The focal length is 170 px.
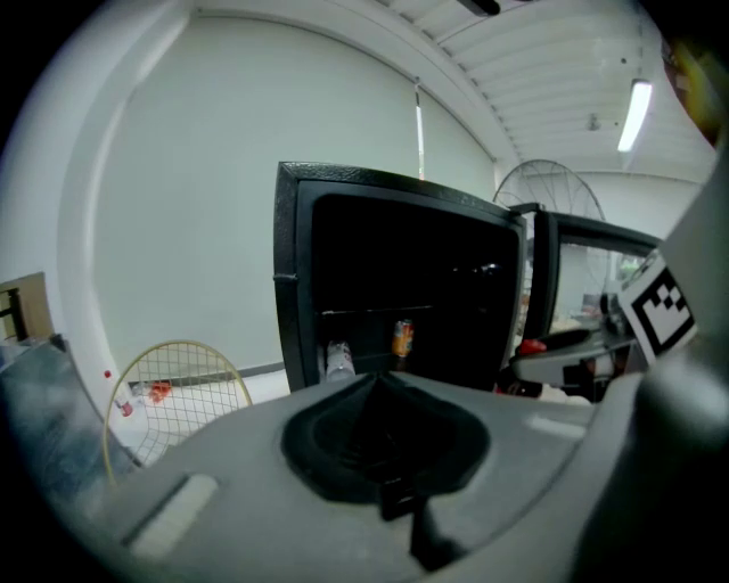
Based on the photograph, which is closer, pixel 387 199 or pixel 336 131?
pixel 387 199

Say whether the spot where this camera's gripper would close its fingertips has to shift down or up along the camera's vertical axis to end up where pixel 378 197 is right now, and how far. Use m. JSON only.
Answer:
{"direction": "up", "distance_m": 0.141}

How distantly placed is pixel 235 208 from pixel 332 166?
0.663 m

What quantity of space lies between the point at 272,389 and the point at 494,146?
3.049 meters

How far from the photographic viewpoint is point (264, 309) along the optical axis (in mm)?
663

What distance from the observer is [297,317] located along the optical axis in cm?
15.3

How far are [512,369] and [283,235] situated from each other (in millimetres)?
267

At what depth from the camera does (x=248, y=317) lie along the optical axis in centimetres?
62.8

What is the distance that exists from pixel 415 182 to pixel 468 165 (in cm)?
184.4

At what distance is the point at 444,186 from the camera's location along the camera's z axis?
0.562 ft

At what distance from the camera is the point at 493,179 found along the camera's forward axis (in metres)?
1.717

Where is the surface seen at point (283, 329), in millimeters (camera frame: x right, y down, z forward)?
(-88, 41, 152)

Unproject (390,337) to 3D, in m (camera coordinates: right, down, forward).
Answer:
(0.050, 0.153, 0.510)

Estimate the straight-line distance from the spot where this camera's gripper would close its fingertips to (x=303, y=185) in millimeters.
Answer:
166

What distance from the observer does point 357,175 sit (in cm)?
14.7

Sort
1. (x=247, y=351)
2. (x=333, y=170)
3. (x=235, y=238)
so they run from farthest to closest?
(x=247, y=351) → (x=235, y=238) → (x=333, y=170)

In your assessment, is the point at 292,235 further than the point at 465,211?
No

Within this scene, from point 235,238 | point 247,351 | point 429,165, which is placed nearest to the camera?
point 235,238

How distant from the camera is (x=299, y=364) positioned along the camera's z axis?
16.0 centimetres

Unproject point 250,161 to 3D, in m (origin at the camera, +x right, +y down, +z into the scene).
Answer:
(-0.501, -0.515, 0.510)

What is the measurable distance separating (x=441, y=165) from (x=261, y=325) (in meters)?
1.588

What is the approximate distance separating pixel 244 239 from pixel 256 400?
2.184ft

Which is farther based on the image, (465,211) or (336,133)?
(336,133)

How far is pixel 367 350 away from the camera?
0.500 m

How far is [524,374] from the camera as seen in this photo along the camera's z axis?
0.427 feet

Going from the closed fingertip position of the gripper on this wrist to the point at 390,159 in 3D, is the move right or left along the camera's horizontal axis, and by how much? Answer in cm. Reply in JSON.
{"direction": "right", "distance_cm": 8.8}

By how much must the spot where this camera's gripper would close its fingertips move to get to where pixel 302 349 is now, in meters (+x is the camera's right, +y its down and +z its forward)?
(-0.079, 0.008, 0.049)
